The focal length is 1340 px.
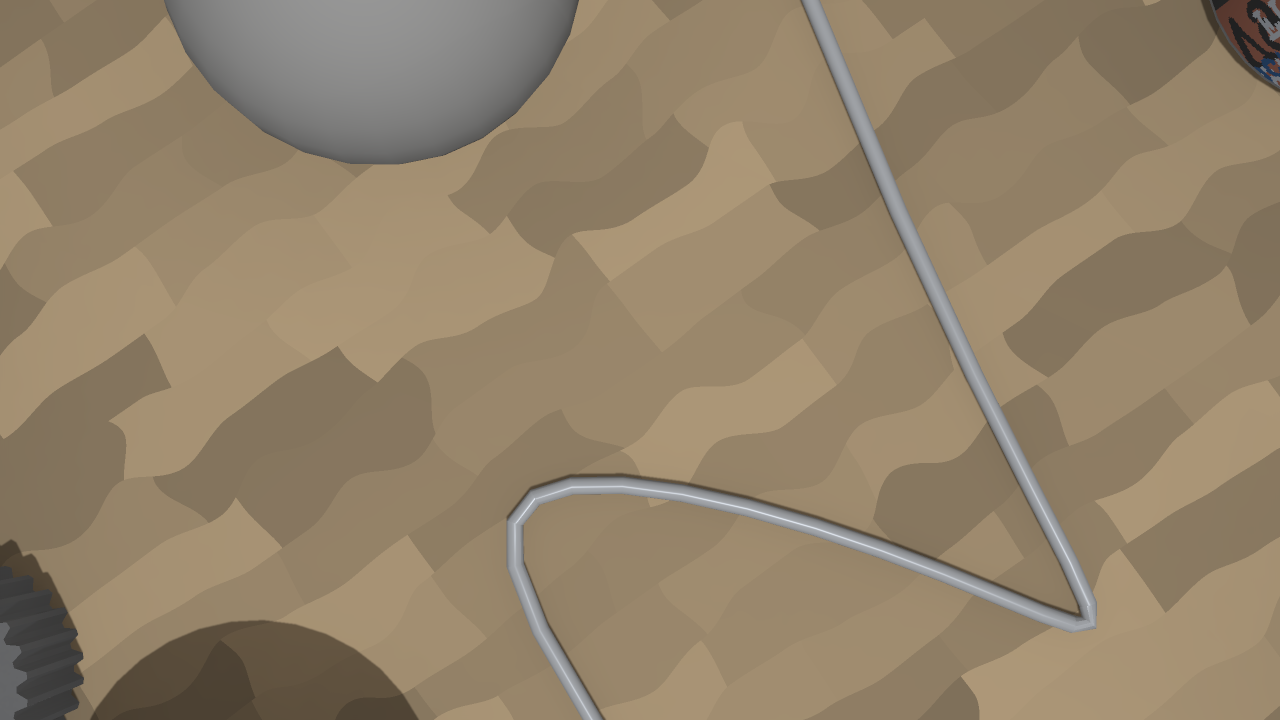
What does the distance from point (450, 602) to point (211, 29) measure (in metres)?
0.106

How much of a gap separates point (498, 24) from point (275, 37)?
0.104ft

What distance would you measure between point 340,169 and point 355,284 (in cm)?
2.1

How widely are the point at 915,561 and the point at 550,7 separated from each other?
0.375 ft

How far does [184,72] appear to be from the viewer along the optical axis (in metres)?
0.248

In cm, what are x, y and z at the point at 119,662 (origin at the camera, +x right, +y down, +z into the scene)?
(-9.3, 5.4, 24.0)

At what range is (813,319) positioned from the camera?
245 millimetres

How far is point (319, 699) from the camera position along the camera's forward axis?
24.0cm

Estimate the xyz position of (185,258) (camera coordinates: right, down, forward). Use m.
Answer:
(-0.083, -0.019, 0.245)

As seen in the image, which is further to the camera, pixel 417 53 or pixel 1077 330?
pixel 1077 330

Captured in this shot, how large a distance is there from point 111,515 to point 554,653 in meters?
0.084

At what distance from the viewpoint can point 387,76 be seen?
193 millimetres

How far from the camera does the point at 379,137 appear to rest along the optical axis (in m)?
0.204

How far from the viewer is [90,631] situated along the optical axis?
24.1 centimetres

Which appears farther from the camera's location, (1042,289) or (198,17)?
(1042,289)

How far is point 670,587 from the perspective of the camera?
24.1 cm

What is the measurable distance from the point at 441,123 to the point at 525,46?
0.057 ft

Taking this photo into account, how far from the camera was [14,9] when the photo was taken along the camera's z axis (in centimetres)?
24.9

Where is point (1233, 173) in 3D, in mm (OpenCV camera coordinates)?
(109, -34, 247)

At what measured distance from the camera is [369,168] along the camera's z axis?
0.247 meters

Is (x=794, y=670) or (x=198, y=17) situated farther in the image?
(x=794, y=670)
